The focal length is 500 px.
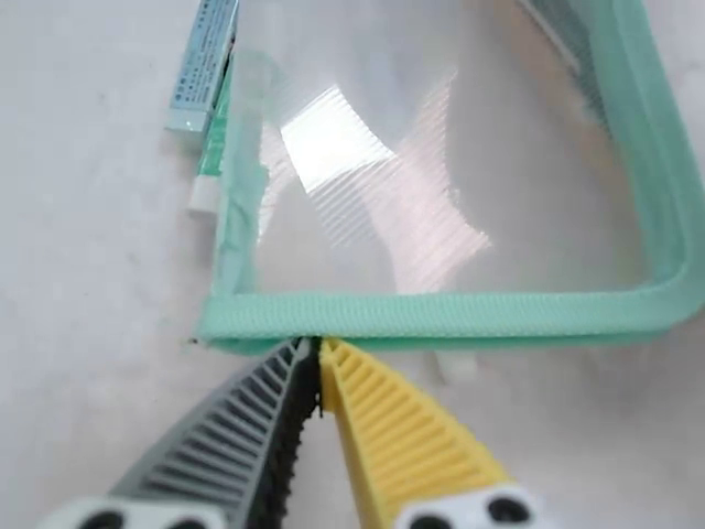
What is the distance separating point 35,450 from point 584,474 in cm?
17.0

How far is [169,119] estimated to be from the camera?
0.585 feet

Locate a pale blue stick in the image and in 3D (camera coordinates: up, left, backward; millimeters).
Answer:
[204, 60], at (74, 53, -180)

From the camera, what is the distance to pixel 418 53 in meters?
0.190

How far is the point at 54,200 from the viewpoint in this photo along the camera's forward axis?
188 mm

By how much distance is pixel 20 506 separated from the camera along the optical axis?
6.18 inches

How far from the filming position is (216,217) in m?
0.165

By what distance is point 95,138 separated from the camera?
194mm

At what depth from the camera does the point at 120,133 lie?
194 millimetres

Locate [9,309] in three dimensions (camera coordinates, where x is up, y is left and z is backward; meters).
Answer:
(-0.015, 0.122, -0.177)

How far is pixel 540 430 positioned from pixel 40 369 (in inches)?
6.43

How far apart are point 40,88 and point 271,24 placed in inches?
3.87

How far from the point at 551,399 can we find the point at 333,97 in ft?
0.421

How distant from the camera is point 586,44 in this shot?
0.594 ft

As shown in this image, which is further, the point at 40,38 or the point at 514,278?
the point at 40,38

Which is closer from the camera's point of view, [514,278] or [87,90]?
[514,278]

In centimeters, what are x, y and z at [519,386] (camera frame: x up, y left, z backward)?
(-3.6, -5.1, -15.1)
